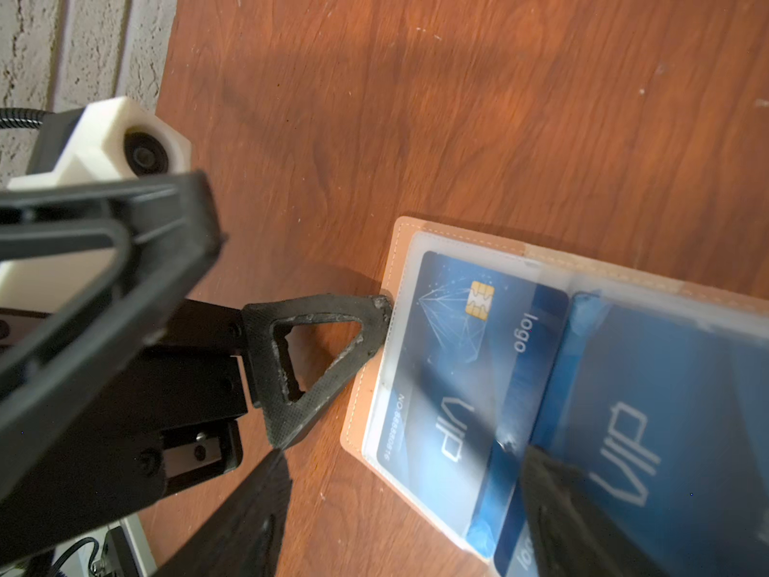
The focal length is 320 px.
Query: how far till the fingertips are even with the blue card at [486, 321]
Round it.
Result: 4 centimetres
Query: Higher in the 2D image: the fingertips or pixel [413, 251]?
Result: pixel [413, 251]
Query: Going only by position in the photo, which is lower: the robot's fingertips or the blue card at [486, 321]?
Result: the robot's fingertips
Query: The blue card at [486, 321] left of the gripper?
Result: no
